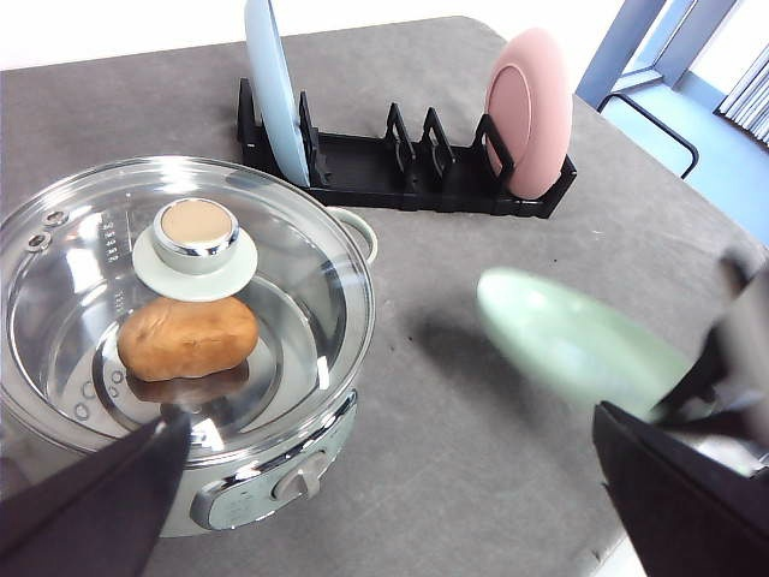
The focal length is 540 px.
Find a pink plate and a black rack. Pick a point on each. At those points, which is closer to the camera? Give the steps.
Pink plate: pixel (529, 108), depth ≈ 62.1 cm
Black rack: pixel (397, 174), depth ≈ 70.8 cm
Comparison: 62.1 < 70.8
Answer: pink plate
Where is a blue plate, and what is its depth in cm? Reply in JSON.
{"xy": [274, 84], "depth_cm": 50.2}
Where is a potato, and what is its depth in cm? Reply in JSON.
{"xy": [188, 338], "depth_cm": 38.1}
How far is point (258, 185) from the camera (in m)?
0.429
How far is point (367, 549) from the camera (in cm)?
41.9
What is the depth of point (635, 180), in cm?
88.6
